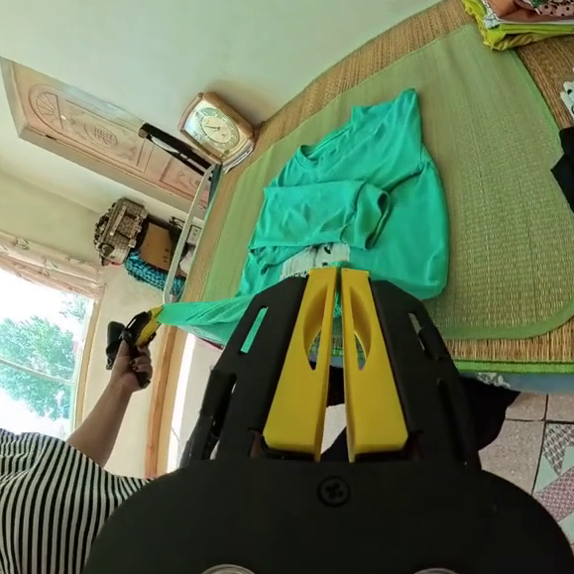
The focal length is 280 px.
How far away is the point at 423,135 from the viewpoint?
1.424ft

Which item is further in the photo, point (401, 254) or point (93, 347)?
point (93, 347)

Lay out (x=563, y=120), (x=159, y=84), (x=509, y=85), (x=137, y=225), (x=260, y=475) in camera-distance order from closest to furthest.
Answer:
(x=260, y=475) → (x=563, y=120) → (x=509, y=85) → (x=159, y=84) → (x=137, y=225)

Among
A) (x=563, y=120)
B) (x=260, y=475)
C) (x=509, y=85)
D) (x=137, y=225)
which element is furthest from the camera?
(x=137, y=225)

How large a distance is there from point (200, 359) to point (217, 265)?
5.724 feet

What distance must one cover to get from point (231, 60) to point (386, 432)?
131.1 cm

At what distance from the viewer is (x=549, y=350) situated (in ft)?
0.663

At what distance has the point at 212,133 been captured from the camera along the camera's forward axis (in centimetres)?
130.0

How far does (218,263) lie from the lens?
3.604ft

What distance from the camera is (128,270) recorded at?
290.5 cm

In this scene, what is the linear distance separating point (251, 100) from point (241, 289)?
36.35 inches

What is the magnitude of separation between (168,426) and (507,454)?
3.282m

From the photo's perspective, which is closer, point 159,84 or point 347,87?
point 347,87

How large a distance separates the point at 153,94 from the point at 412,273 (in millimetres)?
1511

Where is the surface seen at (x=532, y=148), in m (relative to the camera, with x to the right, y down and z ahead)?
(0.339, -0.198, 0.258)

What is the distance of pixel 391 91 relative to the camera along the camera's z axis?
1.808 ft

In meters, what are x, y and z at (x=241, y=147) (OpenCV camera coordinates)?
(-0.249, -0.696, 1.302)

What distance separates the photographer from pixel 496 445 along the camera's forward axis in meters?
0.582

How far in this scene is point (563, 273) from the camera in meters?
0.206

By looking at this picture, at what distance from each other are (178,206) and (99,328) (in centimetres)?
167.4

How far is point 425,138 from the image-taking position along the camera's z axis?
1.404 feet

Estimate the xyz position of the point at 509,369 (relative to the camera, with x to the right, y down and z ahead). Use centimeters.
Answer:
(24.0, 9.5, 23.4)

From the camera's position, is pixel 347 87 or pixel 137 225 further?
pixel 137 225
